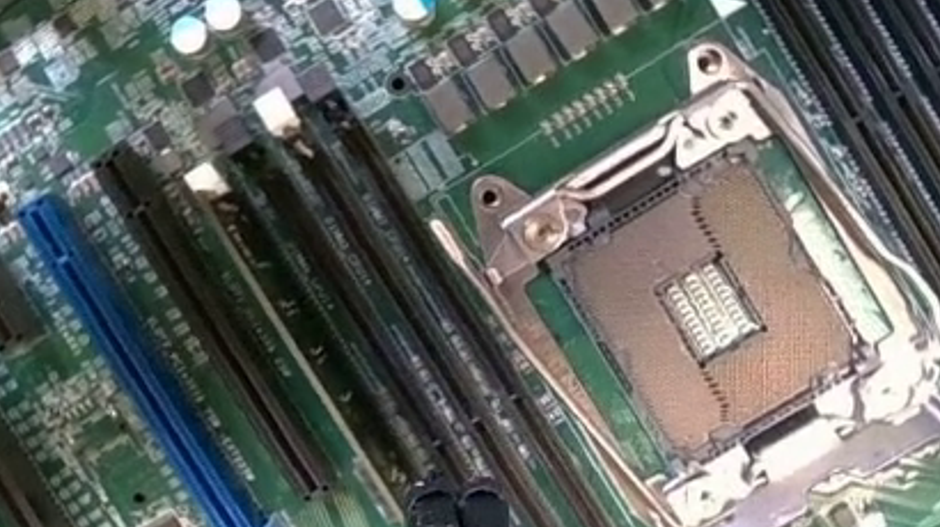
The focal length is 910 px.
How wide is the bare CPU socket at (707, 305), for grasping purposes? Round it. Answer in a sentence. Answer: To grasp the bare CPU socket at (707, 305), the gripper must open about 5 cm.
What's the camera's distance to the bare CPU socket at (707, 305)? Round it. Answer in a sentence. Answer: The bare CPU socket at (707, 305) appears at a camera distance of 20 cm.
